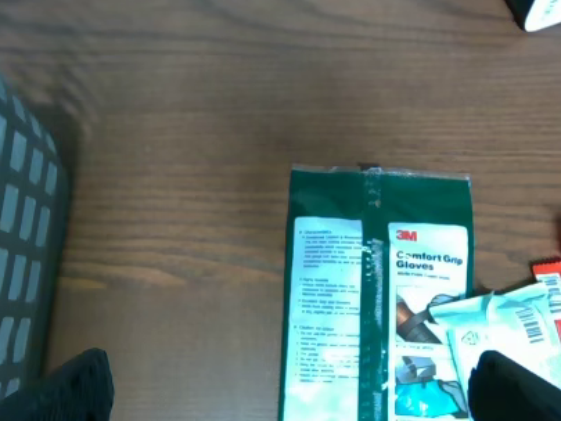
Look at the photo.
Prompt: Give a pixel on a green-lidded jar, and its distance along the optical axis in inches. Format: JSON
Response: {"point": null, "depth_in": null}

